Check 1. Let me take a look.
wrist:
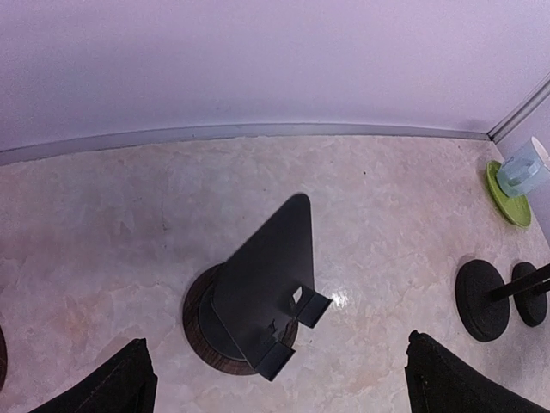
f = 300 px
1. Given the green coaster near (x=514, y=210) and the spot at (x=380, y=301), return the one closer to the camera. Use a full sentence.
Comparing the green coaster near (x=514, y=210) and the spot at (x=380, y=301), the smaller distance from the camera belongs to the spot at (x=380, y=301).
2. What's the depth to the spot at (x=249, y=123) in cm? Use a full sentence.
Seen from the camera, the spot at (x=249, y=123) lies at a depth of 36.1 cm.
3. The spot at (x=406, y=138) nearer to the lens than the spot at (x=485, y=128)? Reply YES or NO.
YES
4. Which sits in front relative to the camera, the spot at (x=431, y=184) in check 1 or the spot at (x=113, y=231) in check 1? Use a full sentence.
Between the spot at (x=431, y=184) in check 1 and the spot at (x=113, y=231) in check 1, the one more in the foreground is the spot at (x=113, y=231) in check 1.
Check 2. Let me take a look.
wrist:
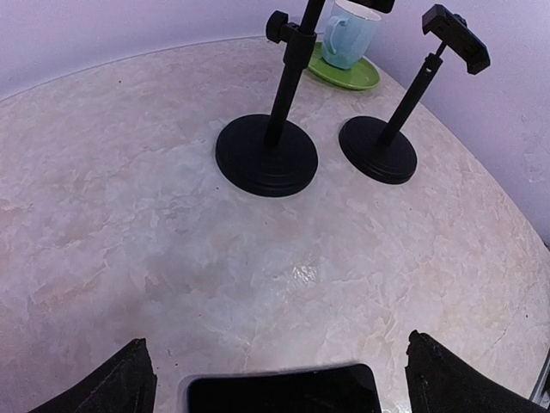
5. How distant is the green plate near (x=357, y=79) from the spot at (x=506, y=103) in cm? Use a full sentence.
From the spot at (x=506, y=103) to the green plate near (x=357, y=79) it is 29.3 cm.
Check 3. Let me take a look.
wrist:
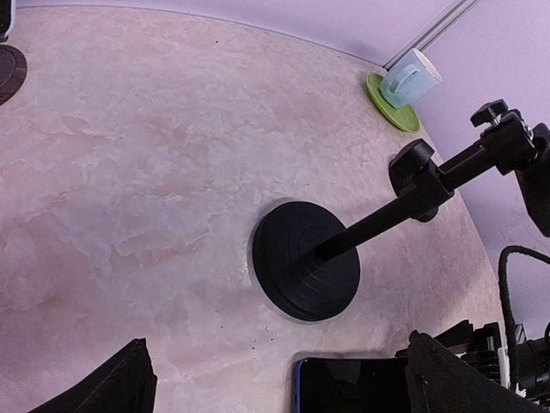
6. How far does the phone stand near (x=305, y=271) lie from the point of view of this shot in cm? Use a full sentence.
The phone stand near (x=305, y=271) lies at roughly 25.0 cm from the camera.
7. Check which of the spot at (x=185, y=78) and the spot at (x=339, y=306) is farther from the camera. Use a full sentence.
Out of the spot at (x=185, y=78) and the spot at (x=339, y=306), the one further from the camera is the spot at (x=185, y=78).
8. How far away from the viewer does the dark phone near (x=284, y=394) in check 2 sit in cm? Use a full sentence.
Looking through the camera, the dark phone near (x=284, y=394) in check 2 is about 19.5 cm away.
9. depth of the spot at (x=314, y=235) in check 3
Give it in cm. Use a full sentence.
The distance between the lens and the spot at (x=314, y=235) in check 3 is 27.3 cm.
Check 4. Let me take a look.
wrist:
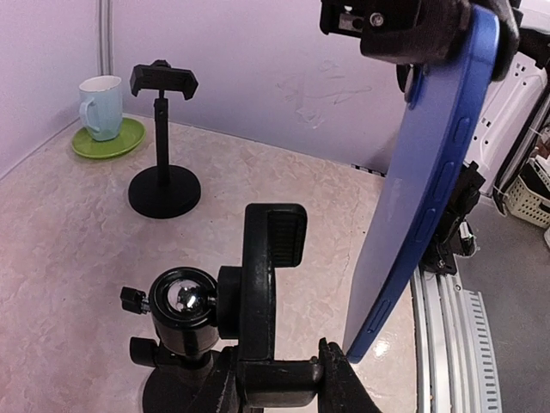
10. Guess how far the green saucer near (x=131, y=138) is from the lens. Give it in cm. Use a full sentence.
The depth of the green saucer near (x=131, y=138) is 52.7 cm.
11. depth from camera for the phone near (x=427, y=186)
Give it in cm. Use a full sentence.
In camera coordinates, the phone near (x=427, y=186) has a depth of 7.5 cm.
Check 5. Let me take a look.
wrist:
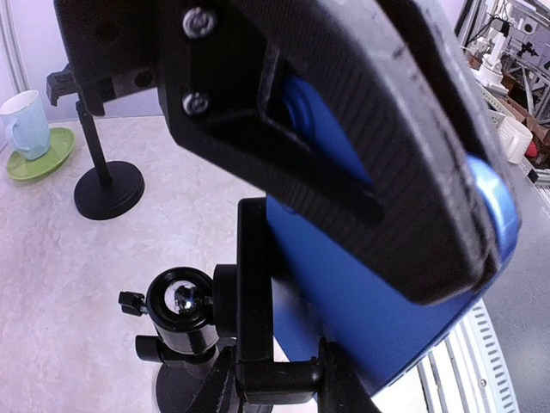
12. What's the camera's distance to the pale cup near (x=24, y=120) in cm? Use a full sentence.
Measured from the camera, the pale cup near (x=24, y=120) is 36.5 cm away.
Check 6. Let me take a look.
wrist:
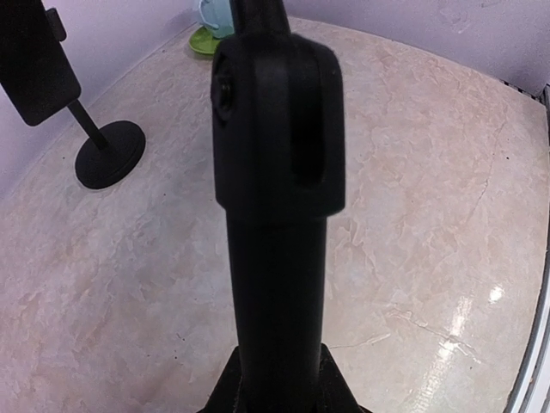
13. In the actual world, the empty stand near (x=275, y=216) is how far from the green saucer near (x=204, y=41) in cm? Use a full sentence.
The green saucer near (x=204, y=41) lies at a distance from the empty stand near (x=275, y=216) of about 56.4 cm.
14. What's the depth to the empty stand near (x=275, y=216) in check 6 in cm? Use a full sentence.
The empty stand near (x=275, y=216) in check 6 has a depth from the camera of 4.3 cm.
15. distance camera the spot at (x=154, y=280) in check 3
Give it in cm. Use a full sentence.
The distance from the camera to the spot at (x=154, y=280) in check 3 comes out to 19.9 cm.
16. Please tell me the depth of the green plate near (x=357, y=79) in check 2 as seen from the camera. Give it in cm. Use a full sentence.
The green plate near (x=357, y=79) in check 2 lies at roughly 48.0 cm from the camera.
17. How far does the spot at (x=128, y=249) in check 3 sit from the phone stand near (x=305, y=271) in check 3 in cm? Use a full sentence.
The spot at (x=128, y=249) in check 3 lies at a distance from the phone stand near (x=305, y=271) in check 3 of about 14.2 cm.
